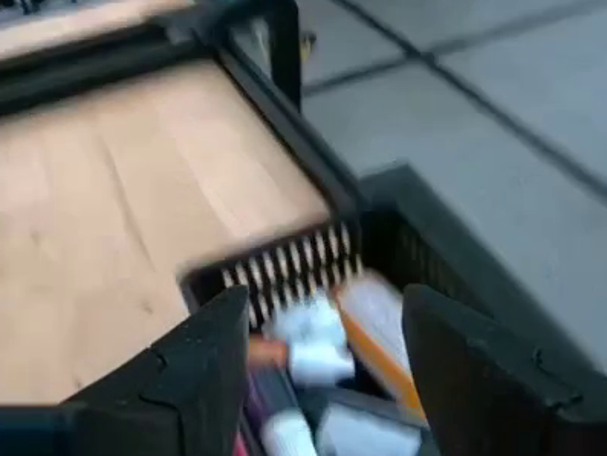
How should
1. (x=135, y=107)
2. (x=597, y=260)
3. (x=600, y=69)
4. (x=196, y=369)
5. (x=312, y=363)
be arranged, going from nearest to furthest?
(x=196, y=369) → (x=312, y=363) → (x=135, y=107) → (x=597, y=260) → (x=600, y=69)

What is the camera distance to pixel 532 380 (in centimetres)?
6.6

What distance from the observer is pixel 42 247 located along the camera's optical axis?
29.9 cm

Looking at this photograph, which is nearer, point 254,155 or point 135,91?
point 254,155

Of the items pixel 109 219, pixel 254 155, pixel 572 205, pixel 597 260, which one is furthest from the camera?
pixel 572 205

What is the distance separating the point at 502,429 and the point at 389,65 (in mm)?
2065

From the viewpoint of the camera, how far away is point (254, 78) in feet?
1.290

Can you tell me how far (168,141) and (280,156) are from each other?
8.7cm

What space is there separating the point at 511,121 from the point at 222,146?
1.577 meters

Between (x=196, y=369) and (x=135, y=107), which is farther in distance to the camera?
(x=135, y=107)

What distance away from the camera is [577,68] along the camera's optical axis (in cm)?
192.8

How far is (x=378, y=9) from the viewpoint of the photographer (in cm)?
233.1

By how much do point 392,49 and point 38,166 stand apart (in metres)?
1.936

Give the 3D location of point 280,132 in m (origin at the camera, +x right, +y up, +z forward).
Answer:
(-0.017, 0.068, 0.352)

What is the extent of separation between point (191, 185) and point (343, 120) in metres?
1.475

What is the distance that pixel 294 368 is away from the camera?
20.1cm

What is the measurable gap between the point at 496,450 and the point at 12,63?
1.572 ft

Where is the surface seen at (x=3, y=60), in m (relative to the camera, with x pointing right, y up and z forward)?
(-0.269, 0.150, 0.424)

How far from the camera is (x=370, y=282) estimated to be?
0.232m

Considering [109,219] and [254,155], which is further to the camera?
[254,155]

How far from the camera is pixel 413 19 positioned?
225.2cm

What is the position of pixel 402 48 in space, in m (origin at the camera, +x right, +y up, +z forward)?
(0.410, 0.749, 2.075)

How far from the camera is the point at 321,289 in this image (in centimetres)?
24.5
